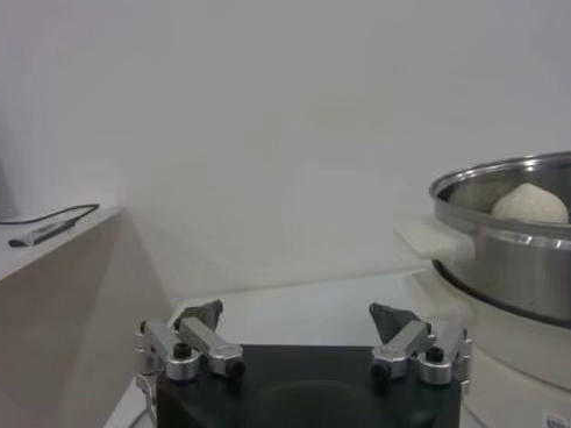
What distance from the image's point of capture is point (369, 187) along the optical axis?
67.8cm

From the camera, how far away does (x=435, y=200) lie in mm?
368

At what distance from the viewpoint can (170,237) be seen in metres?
0.720

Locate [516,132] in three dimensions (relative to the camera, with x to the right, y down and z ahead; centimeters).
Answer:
(39.0, -13.8, 64.2)

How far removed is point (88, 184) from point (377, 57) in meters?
0.555

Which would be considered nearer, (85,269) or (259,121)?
(259,121)

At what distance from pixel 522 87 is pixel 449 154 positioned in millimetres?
153

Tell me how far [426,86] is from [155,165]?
486 mm

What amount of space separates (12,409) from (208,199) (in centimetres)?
68.7

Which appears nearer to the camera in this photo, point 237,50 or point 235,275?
point 237,50

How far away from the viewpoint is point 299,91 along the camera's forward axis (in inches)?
25.33

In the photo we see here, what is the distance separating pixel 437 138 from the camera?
0.652 meters

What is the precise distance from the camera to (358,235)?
0.700 metres

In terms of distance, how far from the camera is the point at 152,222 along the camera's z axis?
28.10 inches

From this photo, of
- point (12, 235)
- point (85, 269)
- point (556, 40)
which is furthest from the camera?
point (85, 269)

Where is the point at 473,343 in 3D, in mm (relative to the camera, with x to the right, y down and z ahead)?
(171, 117, 345)

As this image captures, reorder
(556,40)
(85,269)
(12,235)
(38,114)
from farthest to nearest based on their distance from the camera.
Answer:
(85,269) > (38,114) > (556,40) > (12,235)

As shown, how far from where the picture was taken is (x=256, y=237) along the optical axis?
0.711 meters

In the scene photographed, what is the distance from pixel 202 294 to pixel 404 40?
1.895 ft

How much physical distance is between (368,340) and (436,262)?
7.70 inches

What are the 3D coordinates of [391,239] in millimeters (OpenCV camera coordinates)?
(193, 46, 699)

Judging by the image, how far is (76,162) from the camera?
0.690 meters

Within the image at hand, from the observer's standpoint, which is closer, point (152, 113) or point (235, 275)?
point (152, 113)
